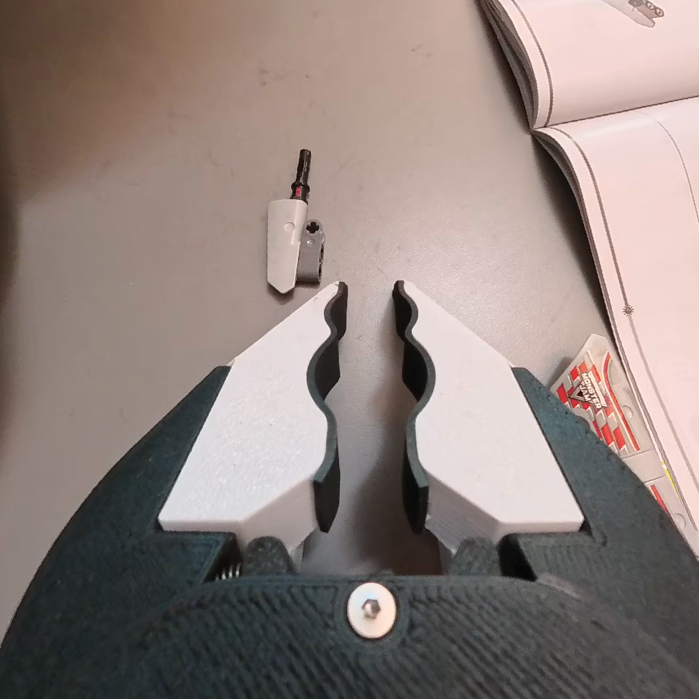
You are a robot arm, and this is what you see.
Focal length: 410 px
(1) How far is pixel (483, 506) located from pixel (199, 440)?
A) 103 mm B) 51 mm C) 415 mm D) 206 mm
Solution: B
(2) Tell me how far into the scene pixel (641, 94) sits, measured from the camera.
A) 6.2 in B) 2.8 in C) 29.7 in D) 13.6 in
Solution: A
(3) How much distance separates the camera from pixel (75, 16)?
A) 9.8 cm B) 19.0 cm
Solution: B
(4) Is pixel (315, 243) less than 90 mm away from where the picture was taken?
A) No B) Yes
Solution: A
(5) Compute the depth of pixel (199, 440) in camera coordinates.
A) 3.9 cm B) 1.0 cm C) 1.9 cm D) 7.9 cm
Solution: D
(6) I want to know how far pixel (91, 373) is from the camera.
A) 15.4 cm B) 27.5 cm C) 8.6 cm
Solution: A
